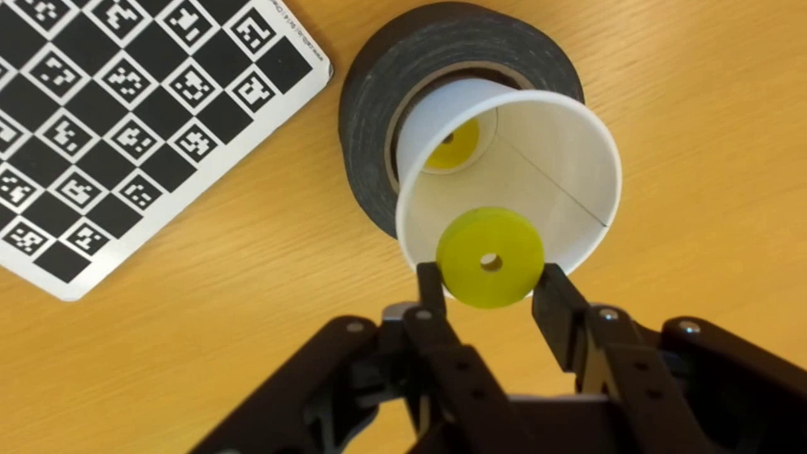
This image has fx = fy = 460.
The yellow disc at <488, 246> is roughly 0.03m across.
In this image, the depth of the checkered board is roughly 0.22m.
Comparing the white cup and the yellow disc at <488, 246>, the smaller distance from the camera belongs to the yellow disc.
